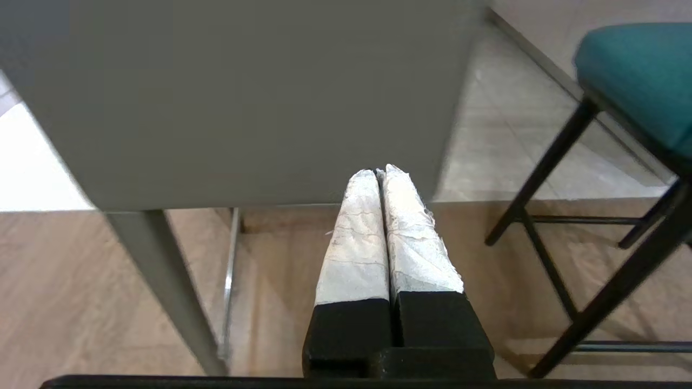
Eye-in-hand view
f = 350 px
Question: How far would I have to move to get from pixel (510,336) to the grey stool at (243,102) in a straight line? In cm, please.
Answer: 83.5

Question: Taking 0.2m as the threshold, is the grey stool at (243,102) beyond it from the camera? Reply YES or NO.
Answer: YES.

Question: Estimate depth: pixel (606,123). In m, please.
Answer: 1.457

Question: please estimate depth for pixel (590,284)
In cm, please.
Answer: 93.5

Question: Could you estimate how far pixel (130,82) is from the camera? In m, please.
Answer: 0.269

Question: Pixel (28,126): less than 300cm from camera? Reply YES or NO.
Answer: YES.

